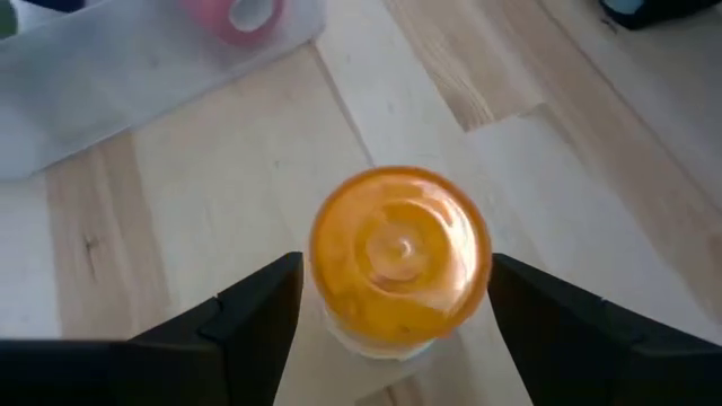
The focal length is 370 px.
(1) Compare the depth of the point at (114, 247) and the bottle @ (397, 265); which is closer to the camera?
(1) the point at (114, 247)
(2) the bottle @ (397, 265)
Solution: 2
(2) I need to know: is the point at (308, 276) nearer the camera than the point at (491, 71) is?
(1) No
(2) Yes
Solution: 2
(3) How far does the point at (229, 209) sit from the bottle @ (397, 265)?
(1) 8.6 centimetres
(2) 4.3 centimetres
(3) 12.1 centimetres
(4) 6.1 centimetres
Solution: 1
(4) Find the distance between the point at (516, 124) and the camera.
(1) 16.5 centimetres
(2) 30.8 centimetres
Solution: 1
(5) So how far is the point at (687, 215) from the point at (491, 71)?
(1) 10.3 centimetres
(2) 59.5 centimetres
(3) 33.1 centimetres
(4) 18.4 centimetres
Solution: 1
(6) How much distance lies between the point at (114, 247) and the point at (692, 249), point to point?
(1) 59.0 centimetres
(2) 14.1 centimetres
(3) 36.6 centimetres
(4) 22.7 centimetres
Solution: 4
